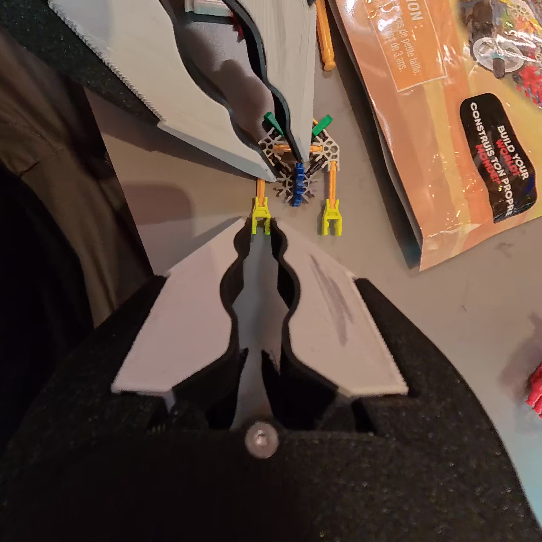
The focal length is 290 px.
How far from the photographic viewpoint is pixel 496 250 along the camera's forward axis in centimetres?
18.1

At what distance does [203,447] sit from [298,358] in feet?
0.094

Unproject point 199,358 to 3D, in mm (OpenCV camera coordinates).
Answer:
(-17, 20, 71)

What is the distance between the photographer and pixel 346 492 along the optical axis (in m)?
0.048

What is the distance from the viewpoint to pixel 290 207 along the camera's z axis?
0.517 feet

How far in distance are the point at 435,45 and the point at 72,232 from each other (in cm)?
27.6

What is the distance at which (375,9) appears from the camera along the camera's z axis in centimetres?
14.1

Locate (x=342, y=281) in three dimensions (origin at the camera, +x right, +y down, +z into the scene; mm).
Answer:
(23, 3, 96)

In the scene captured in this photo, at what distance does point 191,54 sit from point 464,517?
0.191 metres

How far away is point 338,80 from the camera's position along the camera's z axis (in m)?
0.158

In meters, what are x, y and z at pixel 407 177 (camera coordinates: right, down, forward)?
(0.070, -0.049, 0.149)

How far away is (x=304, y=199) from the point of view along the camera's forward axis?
15.7 cm

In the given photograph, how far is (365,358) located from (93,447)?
0.194 ft

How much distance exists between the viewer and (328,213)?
155 millimetres

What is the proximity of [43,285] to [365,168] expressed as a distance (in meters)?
0.224

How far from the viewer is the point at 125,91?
0.302 feet

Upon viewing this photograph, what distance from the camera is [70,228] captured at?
0.233 m
